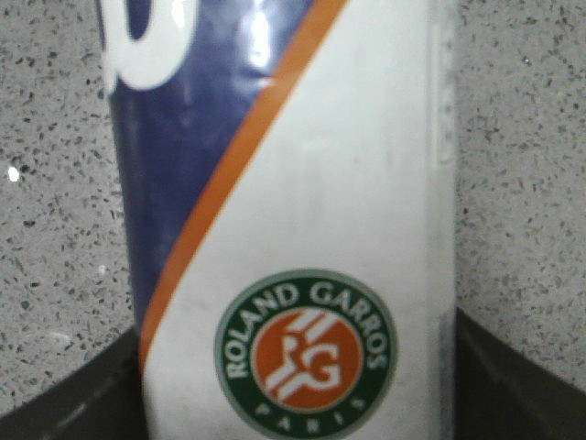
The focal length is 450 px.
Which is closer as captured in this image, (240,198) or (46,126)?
(240,198)

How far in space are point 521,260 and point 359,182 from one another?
0.386 ft

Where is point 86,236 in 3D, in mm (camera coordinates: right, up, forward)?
(-66, -9, 148)

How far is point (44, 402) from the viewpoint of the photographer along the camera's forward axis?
0.245ft

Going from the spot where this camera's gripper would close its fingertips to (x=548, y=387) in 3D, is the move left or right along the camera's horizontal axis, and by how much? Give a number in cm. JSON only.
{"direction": "right", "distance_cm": 3.9}

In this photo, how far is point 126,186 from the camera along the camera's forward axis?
81mm

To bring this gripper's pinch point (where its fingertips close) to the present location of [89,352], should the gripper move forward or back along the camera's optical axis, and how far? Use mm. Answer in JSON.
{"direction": "forward", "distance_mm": 35}

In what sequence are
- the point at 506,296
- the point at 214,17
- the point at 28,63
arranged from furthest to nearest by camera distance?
the point at 506,296 → the point at 28,63 → the point at 214,17

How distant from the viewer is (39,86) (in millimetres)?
142

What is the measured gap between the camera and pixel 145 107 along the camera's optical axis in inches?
2.94

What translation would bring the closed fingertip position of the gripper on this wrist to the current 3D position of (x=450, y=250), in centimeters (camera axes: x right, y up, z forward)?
(5.1, 1.8, 3.5)

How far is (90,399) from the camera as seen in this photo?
7.2 cm

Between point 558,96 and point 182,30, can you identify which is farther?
point 558,96

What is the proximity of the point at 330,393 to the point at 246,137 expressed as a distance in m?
0.045

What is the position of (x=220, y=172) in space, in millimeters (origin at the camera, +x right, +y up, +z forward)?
(-11, 6, 73)

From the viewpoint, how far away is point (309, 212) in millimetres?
74

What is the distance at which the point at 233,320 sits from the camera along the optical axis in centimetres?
7.6

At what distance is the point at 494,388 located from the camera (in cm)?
7.8

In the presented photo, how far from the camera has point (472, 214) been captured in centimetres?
16.1

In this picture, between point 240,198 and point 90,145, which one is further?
point 90,145

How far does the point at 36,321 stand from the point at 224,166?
114 mm

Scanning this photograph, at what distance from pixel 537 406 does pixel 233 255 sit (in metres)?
0.052

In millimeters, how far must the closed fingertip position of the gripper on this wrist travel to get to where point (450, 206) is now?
70

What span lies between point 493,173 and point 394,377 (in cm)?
10.6

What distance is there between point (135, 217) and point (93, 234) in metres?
0.078

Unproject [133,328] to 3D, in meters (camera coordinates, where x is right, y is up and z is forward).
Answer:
(-0.032, -0.024, 0.093)

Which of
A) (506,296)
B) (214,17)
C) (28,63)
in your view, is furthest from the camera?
(506,296)
